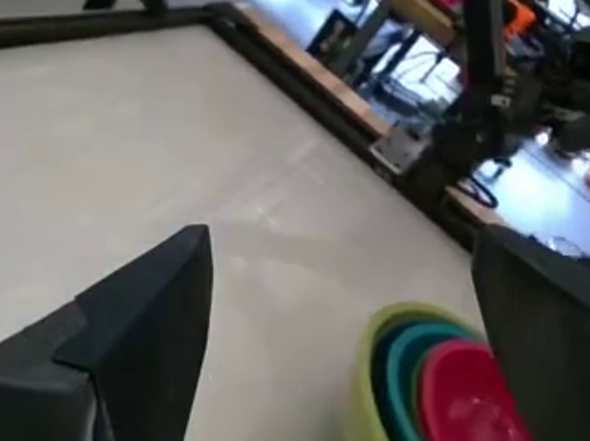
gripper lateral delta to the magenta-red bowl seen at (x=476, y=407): right: 12cm
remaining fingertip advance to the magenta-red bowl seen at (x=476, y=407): 22cm
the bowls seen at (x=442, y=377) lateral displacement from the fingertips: right: 9cm
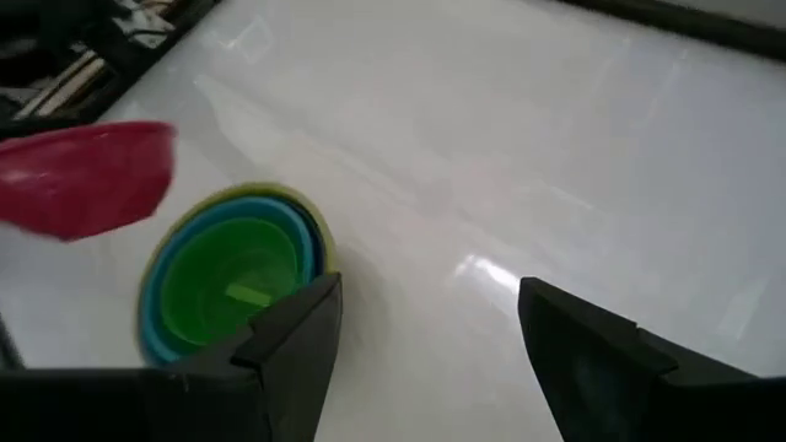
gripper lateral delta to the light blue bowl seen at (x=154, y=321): left: 21cm
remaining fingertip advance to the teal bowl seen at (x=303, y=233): 20cm
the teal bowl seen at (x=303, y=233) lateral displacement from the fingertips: left: 8cm
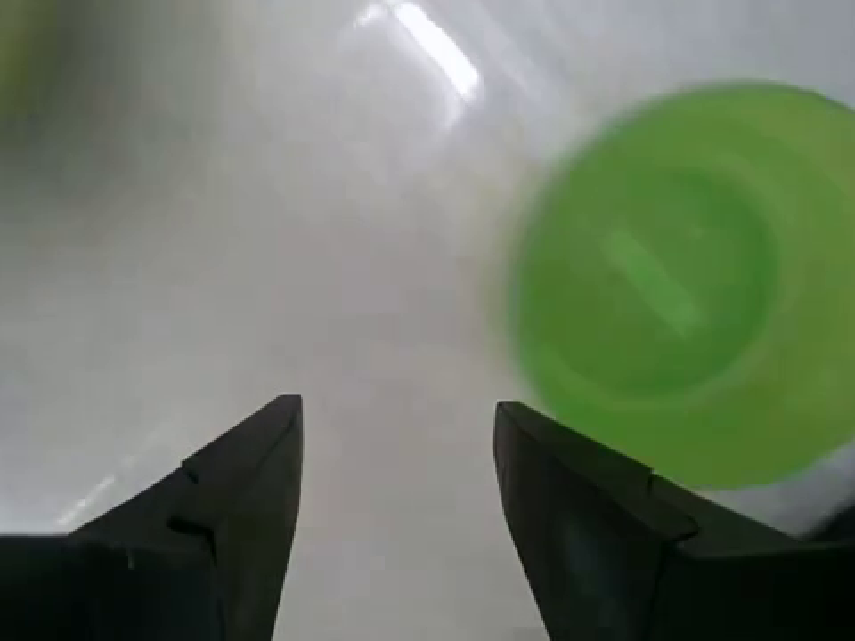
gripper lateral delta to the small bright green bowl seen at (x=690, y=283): right: 11cm
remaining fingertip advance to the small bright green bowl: 10cm
